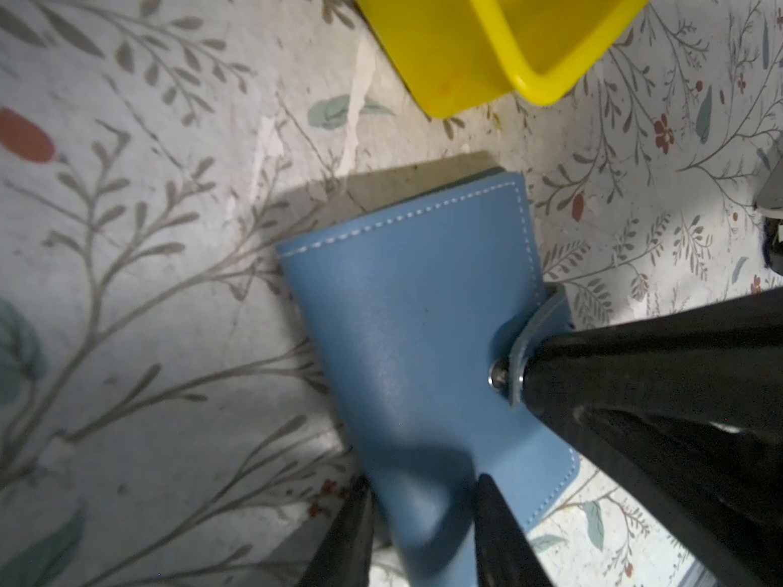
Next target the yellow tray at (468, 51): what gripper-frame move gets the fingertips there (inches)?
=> 0.4 in right, 3.9 in up and 0.9 in forward to get there.
